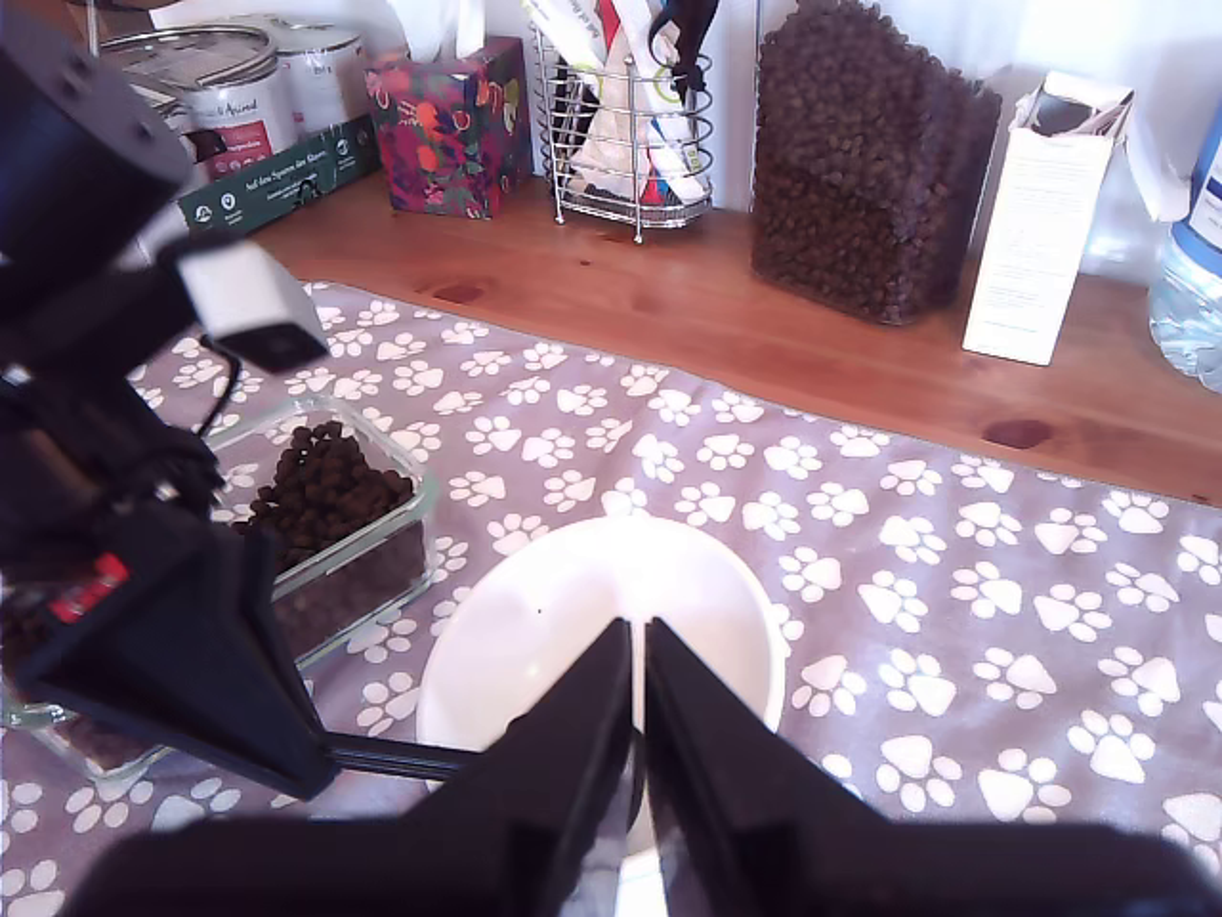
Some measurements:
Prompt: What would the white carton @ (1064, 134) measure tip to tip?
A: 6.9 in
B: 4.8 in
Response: A

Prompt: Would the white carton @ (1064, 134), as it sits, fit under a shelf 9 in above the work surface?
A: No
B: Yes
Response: B

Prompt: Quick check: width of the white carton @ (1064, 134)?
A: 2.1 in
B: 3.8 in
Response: A

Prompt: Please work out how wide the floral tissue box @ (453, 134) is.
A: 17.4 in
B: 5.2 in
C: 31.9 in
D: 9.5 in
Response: B

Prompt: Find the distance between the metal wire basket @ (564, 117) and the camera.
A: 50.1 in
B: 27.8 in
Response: B

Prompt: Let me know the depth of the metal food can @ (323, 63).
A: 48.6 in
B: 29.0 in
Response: B

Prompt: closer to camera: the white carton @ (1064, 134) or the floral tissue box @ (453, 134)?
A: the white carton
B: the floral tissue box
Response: A

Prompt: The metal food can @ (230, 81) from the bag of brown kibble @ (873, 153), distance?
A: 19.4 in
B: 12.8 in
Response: A

